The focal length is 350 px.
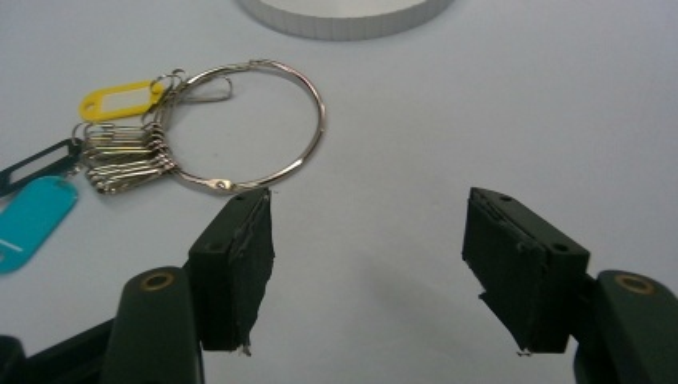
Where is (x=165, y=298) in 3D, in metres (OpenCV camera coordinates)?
(-0.030, 0.019, 0.061)

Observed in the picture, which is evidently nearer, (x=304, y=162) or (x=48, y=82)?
(x=304, y=162)

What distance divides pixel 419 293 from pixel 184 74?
7.05 inches

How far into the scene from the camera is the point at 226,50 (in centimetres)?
21.5

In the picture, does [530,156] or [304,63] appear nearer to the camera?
[530,156]

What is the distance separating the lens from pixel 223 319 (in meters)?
0.068

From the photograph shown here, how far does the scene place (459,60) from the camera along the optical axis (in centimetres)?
20.4

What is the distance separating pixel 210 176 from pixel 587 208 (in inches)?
6.99

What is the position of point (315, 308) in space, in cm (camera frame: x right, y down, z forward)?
(-0.9, 4.7, 14.0)

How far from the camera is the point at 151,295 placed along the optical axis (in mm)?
62

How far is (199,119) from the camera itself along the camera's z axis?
18.9cm

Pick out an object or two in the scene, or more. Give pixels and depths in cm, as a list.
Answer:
- yellow tag (120,100): 19.4 cm
- teal tag (32,216): 15.7 cm

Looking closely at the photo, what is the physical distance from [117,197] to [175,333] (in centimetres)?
14.1

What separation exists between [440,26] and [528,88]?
0.224ft

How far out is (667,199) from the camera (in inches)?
6.20

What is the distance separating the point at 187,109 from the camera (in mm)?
192

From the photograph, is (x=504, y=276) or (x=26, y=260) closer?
(x=504, y=276)

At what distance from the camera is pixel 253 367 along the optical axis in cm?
13.1
